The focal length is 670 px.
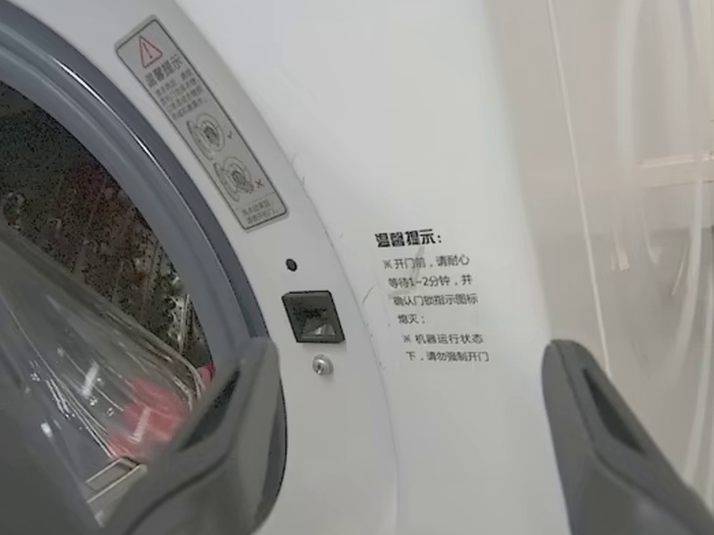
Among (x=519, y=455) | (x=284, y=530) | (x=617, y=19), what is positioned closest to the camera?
(x=519, y=455)

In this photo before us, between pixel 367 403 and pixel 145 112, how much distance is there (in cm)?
14.3

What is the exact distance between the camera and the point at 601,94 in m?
0.248

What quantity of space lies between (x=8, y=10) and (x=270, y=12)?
144mm

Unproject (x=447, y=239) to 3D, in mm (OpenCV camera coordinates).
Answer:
(27, -8, 200)

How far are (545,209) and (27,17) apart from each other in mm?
217

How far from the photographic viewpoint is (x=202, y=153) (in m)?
0.259

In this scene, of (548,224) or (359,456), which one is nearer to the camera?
(548,224)

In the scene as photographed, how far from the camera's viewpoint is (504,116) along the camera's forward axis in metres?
0.179

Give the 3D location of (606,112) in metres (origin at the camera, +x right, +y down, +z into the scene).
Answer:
(0.095, -0.059, 0.256)

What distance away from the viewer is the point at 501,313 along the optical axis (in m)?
0.201

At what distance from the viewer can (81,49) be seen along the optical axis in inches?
10.53

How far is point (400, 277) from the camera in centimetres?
21.3

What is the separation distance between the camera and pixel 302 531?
335 millimetres

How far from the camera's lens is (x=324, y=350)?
272 millimetres

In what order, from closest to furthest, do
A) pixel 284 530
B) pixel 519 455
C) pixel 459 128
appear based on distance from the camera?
pixel 459 128, pixel 519 455, pixel 284 530

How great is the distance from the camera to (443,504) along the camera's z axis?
0.249 meters

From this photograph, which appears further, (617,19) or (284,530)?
(284,530)

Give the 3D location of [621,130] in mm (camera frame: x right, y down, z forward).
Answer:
(110, -57, 278)

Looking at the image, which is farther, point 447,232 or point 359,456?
point 359,456

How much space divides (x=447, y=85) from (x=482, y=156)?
0.069ft

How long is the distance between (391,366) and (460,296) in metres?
0.041

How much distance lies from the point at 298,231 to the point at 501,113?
0.325ft
